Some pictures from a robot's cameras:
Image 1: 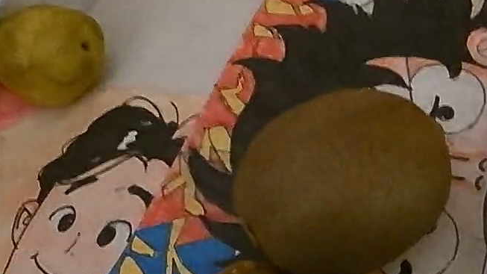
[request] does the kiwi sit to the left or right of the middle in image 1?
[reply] right
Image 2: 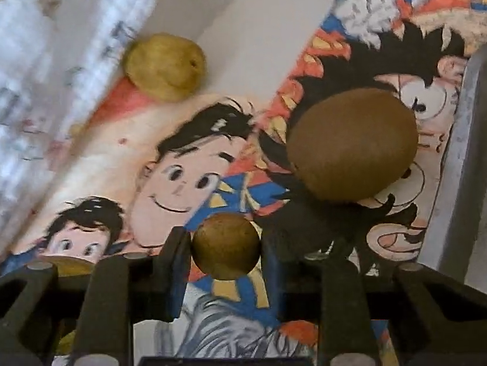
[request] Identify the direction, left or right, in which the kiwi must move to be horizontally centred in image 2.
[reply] left
